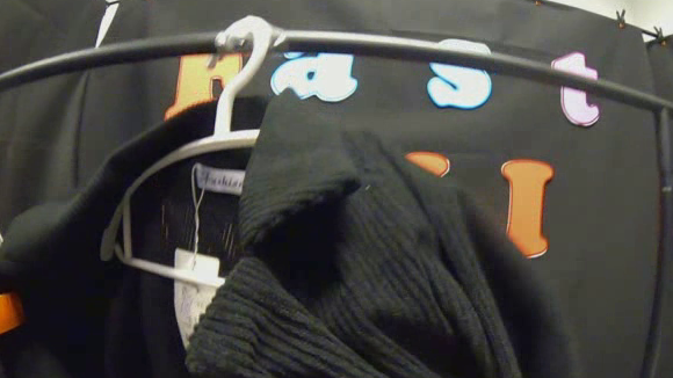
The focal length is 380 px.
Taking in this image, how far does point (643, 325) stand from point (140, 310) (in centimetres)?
149.6

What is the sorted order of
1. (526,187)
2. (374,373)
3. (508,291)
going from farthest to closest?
(526,187) → (508,291) → (374,373)

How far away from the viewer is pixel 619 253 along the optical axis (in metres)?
0.954

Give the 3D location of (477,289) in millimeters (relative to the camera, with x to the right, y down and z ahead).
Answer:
(48, 40, 118)

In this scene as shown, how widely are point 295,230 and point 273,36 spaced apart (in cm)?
18.0

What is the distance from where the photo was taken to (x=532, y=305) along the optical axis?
4.65 inches

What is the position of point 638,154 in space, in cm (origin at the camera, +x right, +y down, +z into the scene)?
(106.0, -17.4, 100.5)

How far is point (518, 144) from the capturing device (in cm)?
99.4

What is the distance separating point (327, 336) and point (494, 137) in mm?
1019

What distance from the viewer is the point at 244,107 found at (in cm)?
24.5

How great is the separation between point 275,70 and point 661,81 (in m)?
1.477

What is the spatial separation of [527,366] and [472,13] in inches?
50.68

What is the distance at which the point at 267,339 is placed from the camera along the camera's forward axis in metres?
0.109

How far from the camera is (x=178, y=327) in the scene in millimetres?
262

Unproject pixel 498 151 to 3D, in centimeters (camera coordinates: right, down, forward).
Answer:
(45.6, -13.0, 98.5)

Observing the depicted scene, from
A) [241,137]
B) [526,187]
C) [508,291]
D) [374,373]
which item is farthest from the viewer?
[526,187]

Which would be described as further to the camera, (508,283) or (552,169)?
(552,169)

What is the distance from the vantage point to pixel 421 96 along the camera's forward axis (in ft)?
3.343

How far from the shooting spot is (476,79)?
1.022 metres

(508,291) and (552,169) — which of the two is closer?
(508,291)

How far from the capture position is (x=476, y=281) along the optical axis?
0.395 feet

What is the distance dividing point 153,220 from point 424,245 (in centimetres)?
23.5

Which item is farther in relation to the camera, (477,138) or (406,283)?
(477,138)
